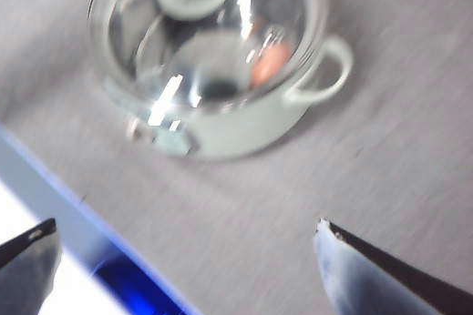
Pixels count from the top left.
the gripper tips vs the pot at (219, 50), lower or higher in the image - Lower.
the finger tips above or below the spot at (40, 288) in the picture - Above.
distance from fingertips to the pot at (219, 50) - 17 in.
